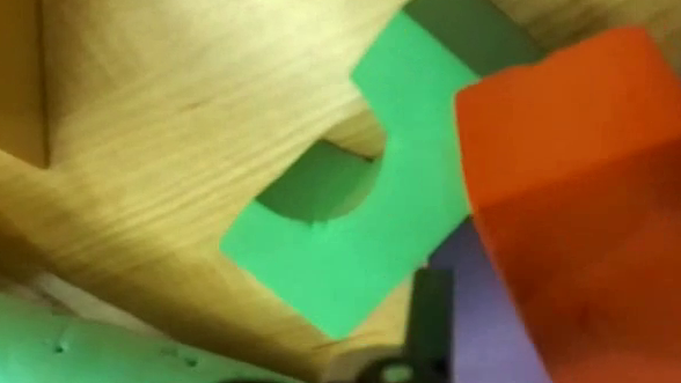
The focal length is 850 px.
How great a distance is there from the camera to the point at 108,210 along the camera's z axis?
259mm

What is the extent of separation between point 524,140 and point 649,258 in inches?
1.07

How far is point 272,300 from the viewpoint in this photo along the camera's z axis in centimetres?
25.0

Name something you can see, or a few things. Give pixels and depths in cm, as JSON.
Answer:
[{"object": "green cylinder", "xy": [15, 363], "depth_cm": 23.9}, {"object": "red block", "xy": [613, 199], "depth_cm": 12.2}, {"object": "green arch", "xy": [387, 176], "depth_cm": 17.0}]

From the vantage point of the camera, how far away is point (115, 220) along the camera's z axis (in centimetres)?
25.9

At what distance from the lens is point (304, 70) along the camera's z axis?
212 millimetres

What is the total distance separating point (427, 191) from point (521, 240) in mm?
43

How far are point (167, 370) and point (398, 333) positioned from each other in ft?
0.208

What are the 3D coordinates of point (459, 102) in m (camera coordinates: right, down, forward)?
(0.020, -0.015, 0.140)

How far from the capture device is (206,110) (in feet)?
0.751

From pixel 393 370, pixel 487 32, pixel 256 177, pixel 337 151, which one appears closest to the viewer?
pixel 393 370

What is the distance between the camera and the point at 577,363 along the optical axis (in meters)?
0.141

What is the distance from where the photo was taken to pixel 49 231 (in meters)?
0.273

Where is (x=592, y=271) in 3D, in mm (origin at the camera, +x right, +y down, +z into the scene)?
(40, 13, 129)

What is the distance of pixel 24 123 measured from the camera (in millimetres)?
244

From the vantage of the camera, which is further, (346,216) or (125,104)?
(125,104)

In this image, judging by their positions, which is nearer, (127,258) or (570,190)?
(570,190)

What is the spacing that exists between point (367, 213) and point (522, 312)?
4.9 centimetres
